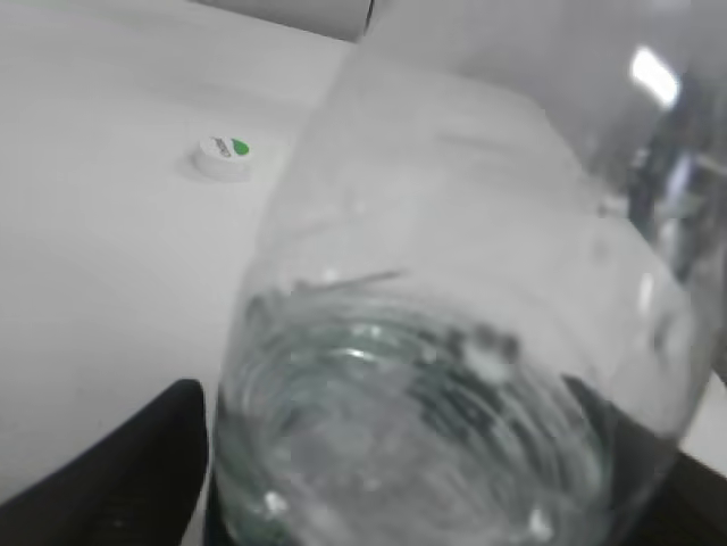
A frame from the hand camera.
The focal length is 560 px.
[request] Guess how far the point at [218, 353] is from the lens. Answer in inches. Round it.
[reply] The depth is 8 in.
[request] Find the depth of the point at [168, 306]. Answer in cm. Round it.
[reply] It's 22 cm away.
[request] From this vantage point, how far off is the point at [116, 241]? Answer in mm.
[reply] The camera is 248 mm from the point at [116, 241].
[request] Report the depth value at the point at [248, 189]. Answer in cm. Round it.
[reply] 31 cm.
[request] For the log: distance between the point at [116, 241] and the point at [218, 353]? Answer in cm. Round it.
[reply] Straight line: 8 cm.
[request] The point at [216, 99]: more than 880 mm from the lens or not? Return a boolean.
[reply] false
